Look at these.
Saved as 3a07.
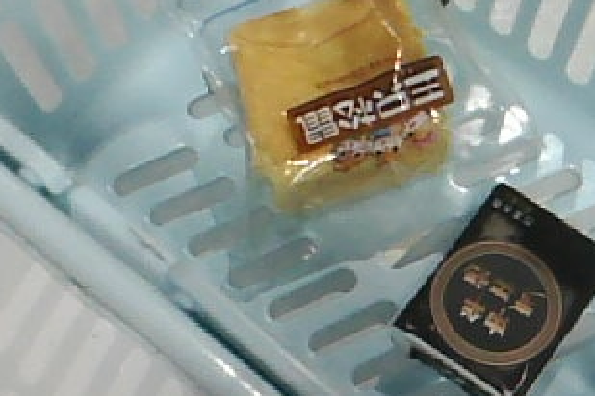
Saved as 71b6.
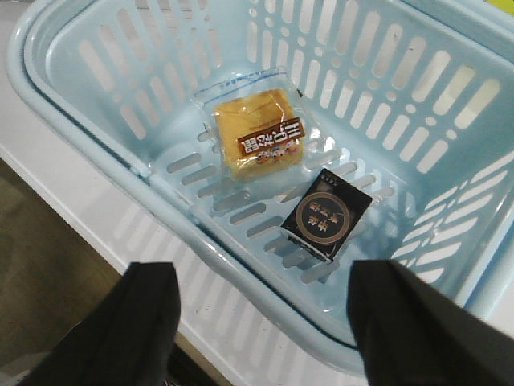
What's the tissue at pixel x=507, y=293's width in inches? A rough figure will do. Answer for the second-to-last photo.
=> 2
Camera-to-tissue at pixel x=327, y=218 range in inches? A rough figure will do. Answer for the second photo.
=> 14
